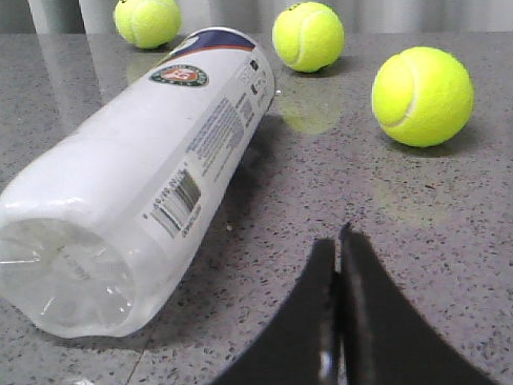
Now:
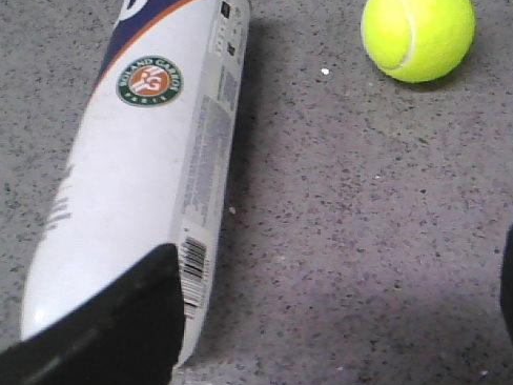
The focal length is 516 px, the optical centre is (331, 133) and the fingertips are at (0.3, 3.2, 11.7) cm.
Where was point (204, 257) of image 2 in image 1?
[197, 200]
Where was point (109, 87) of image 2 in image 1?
[144, 77]
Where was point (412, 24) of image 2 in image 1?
[416, 75]
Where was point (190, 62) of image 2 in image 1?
[218, 75]
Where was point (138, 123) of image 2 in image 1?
[161, 91]
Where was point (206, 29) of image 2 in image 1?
[236, 66]
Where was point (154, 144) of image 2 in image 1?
[173, 103]
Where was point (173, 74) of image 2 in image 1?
[201, 75]
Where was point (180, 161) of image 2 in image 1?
[193, 120]
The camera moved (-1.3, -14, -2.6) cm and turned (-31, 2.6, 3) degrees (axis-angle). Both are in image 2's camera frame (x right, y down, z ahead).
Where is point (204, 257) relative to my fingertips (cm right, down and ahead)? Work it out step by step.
Match in image 1: (197, 200)
Lens distortion: small
With the camera's turn undone = (197, 200) rotated by (31, -2.6, -3) degrees = (156, -85)
Shift in y = -85 − 257 = -342 px
Pixels from centre = -85 − 133 = -218 px
Depth = (focal length × move down − pixels from centre × move ahead) ÷ shift = (516 × (-14) − (-218) × (-2.6)) ÷ (-342) = (-7224 − 566.8) ÷ (-342) = -7790.8 ÷ (-342) = 22.8 cm
Right of the camera = (x − centre x) × depth ÷ focal length = (204 − 331) × 22.8 ÷ 516 = -5.6 cm
Down from the camera = (y − centre y) × depth ÷ focal length = (257 − 133) × 22.8 ÷ 516 = 5.5 cm
Offset = (right, down, depth) − fingertips = (-5.6, 5.5, 22.8) − (0.3, 3.2, 11.7) = (-5.9, 2.3, 11.1) cm
Between the fingers? no
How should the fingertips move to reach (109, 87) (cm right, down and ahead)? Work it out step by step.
Match in image 1: (144, 77)
Lens distortion: small
With the camera's turn undone = (144, 77) rotated by (31, -2.6, -3) degrees = (55, -249)
Shift in y = -249 − 87 = -336 px
Pixels from centre = -249 − 133 = -382 px
Depth = (focal length × move down − pixels from centre × move ahead) ÷ shift = (516 × (-14) − (-382) × (-2.6)) ÷ (-336) = (-7224 − 993.2) ÷ (-336) = -8217.2 ÷ (-336) = 24.5 cm
Right of the camera = (x − centre x) × depth ÷ focal length = (109 − 331) × 24.5 ÷ 516 = -10.5 cm
Down from the camera = (y − centre y) × depth ÷ focal length = (87 − 133) × 24.5 ÷ 516 = -2.2 cm
Offset = (right, down, depth) − fingertips = (-10.5, -2.2, 24.5) − (0.3, 3.2, 11.7) = (-10.8, -5.4, 12.8) cm
Between the fingers? no
